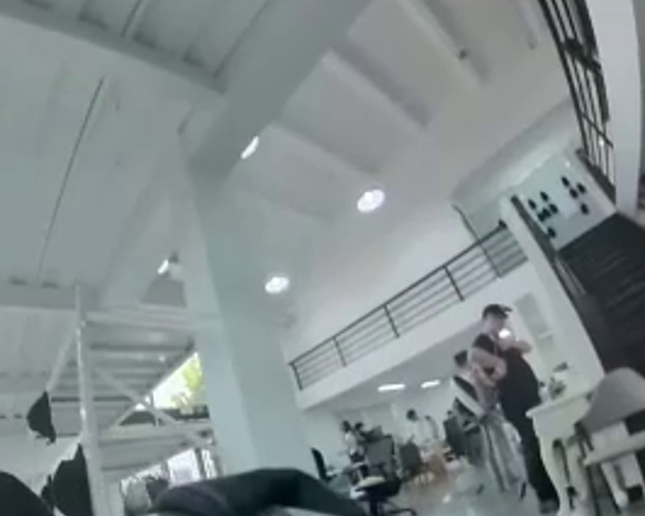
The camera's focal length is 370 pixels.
z offset the point at (546, 69) from the point at (242, 366): 500 centimeters.
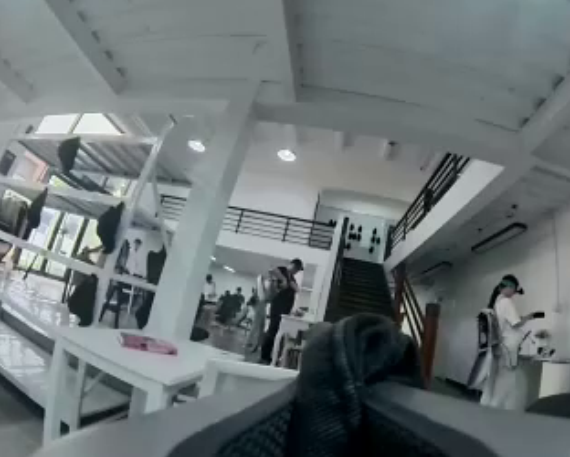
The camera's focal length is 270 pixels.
z offset the point at (543, 320) from the point at (483, 158): 37 centimeters.
